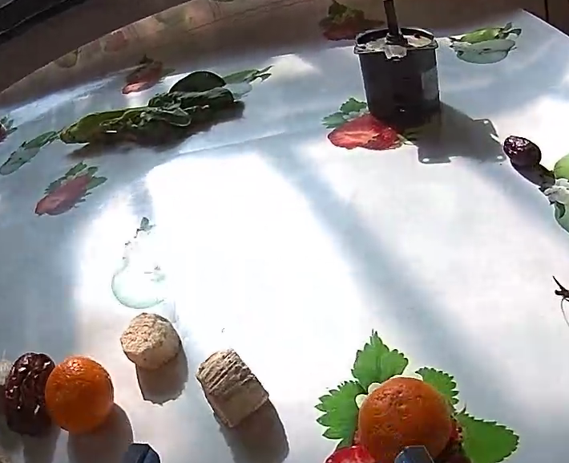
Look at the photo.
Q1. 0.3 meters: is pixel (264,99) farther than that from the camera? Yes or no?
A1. Yes

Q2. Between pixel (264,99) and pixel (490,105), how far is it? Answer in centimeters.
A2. Approximately 20.3 centimeters

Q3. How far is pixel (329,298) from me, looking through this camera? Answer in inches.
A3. Approximately 9.4 inches

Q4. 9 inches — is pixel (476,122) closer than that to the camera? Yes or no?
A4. No

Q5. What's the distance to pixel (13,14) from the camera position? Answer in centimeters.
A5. Approximately 130.3 centimeters

